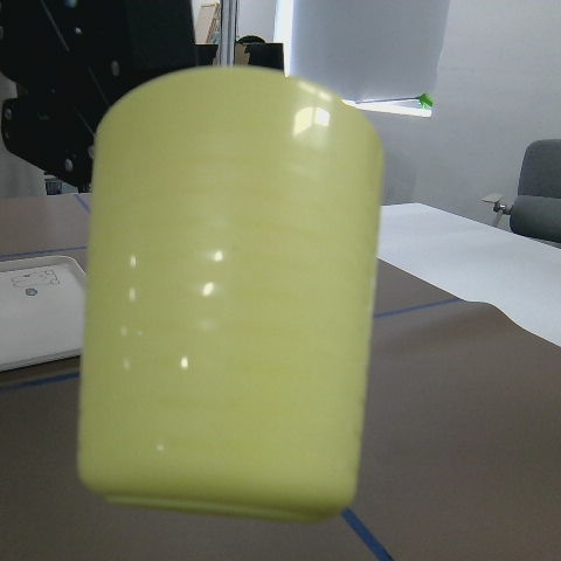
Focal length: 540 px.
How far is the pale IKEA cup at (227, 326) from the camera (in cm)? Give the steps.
Real span ≈ 9.7 cm
Opposite edges: (215, 512), (244, 67)
Span in pixels = √((244 − 215)² + (512 − 67)²) = 446 px
Distance = focal length × real span ÷ span in pixels = 540 × 9.7 ÷ 446 = 11.7 cm
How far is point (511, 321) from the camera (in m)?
0.712
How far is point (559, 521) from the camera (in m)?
0.400
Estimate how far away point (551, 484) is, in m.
0.437
